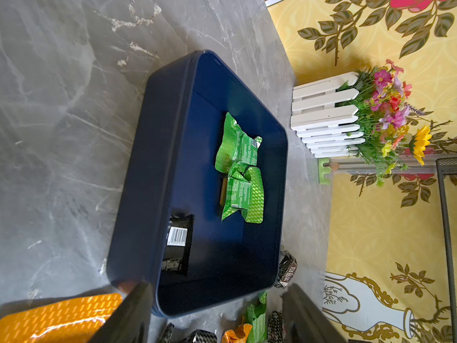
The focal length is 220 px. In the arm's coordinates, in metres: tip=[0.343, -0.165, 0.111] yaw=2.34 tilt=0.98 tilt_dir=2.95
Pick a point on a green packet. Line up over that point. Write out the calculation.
Green packet: at (239, 147)
Going straight down, the gripper lands at: (101, 247)
Offset right in the picture ≈ 0.162 m
Offset up in the picture ≈ 0.085 m
Picture right, in the arm's axes = (cos(yaw), sin(yaw)) = (cos(2.34), sin(2.34)) = (-0.696, 0.718)
Picture up, in the arm's axes = (-sin(yaw), cos(yaw)) = (-0.718, -0.696)
Move = offset right × picture right + offset up × picture up = 0.162 × (-0.696, 0.718) + 0.085 × (-0.718, -0.696) = (-0.174, 0.057) m
Goal = tip + move = (0.343, -0.165) + (-0.174, 0.057) = (0.169, -0.108) m
Distance to move = √((-0.174)² + 0.057²) = 0.183 m
Lined up to begin with (within 0.02 m)? 0.183 ≥ 0.02, so no
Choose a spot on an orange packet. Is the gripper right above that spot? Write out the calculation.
Orange packet: at (39, 337)
Going straight down, the gripper lands at: (101, 247)
Offset right in the picture ≈ -0.038 m
Offset up in the picture ≈ -0.042 m
Picture right, in the arm's axes = (cos(yaw), sin(yaw)) = (cos(2.34), sin(2.34)) = (-0.696, 0.718)
Picture up, in the arm's axes = (-sin(yaw), cos(yaw)) = (-0.718, -0.696)
Move = offset right × picture right + offset up × picture up = -0.038 × (-0.696, 0.718) + (-0.042) × (-0.718, -0.696) = (0.057, 0.002) m
Goal = tip + move = (0.343, -0.165) + (0.057, 0.002) = (0.400, -0.163) m
Distance to move = √(0.057² + 0.002²) = 0.057 m
Lined up (within 0.02 m)? 0.057 ≥ 0.02, so no
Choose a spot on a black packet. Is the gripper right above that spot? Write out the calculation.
Black packet: at (180, 223)
Going straight down, the gripper lands at: (101, 247)
Offset right in the picture ≈ 0.063 m
Offset up in the picture ≈ 0.010 m
Picture right, in the arm's axes = (cos(yaw), sin(yaw)) = (cos(2.34), sin(2.34)) = (-0.696, 0.718)
Picture up, in the arm's axes = (-sin(yaw), cos(yaw)) = (-0.718, -0.696)
Move = offset right × picture right + offset up × picture up = 0.063 × (-0.696, 0.718) + 0.010 × (-0.718, -0.696) = (-0.051, 0.038) m
Goal = tip + move = (0.343, -0.165) + (-0.051, 0.038) = (0.292, -0.127) m
Distance to move = √((-0.051)² + 0.038²) = 0.064 m
Lined up (within 0.02 m)? 0.064 ≥ 0.02, so no
